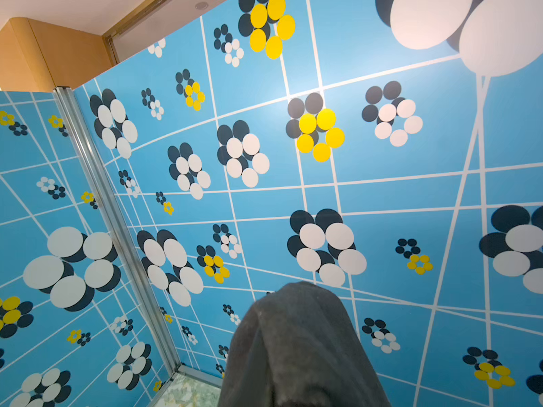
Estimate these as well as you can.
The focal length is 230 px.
Operator: Tell me the distance from the viewpoint to point x=467, y=136. Report lengths in cm. Roughly is fine.
Robot: 32 cm
Operator: Tell me the distance from the viewpoint to point x=449, y=357. Report lengths in cm. Roughly is fine.
Robot: 44 cm
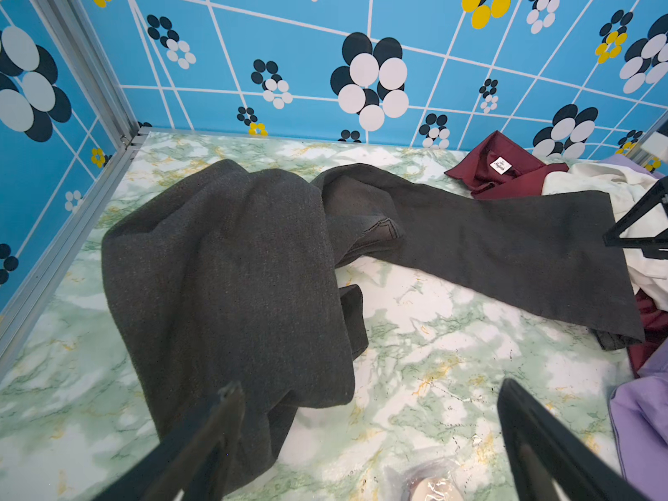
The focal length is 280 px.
Operator: Tell me the distance from the viewpoint to point x=179, y=64. Report lengths in cm. Roughly is fine.
Robot: 50 cm
Operator: Tell me the distance from the viewpoint to point x=45, y=263. Report lengths in cm. Roughly is fine.
Robot: 43 cm
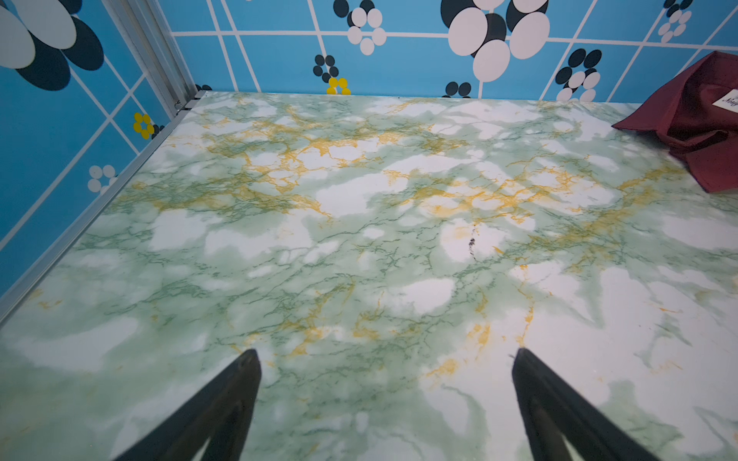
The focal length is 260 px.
Operator: Tell me the distance from the viewpoint to point x=611, y=110. Report lengths in cm. Roughly is fine.
Robot: 40 cm
Operator: Tell me the distance from the viewpoint to point x=577, y=45. Report lengths in cm. Roughly is fine.
Robot: 39 cm
